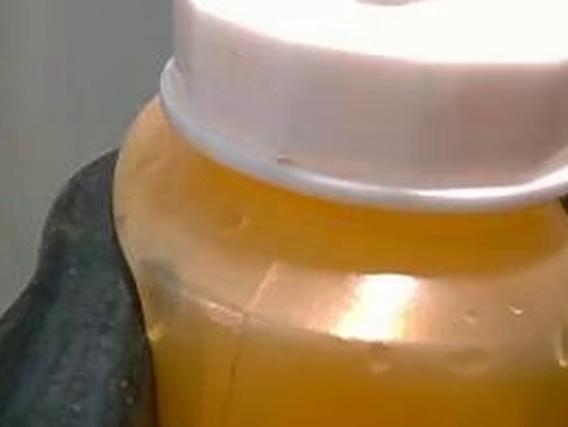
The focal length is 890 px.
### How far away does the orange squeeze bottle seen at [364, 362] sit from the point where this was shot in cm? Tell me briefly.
5.8cm or so.

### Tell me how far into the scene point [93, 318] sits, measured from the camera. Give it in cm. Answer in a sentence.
The depth is 6.3cm.

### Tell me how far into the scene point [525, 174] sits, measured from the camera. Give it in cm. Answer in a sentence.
Its depth is about 6.1cm.

